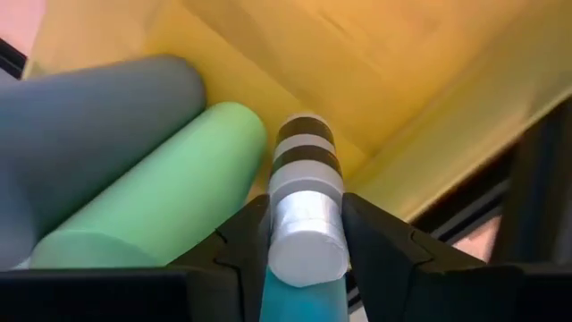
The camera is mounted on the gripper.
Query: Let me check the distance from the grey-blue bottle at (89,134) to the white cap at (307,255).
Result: 8.1cm
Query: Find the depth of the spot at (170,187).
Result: 10.1cm
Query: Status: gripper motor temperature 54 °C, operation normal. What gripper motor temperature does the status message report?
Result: 54 °C
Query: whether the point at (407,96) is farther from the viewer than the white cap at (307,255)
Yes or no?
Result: Yes
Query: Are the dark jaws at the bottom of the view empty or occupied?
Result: Occupied, with an object between them.
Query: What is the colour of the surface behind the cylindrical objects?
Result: The surface behind the objects is yellow.
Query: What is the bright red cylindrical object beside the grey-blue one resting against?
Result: The cylindrical object beside the grey-blue one is light green, not bright red.
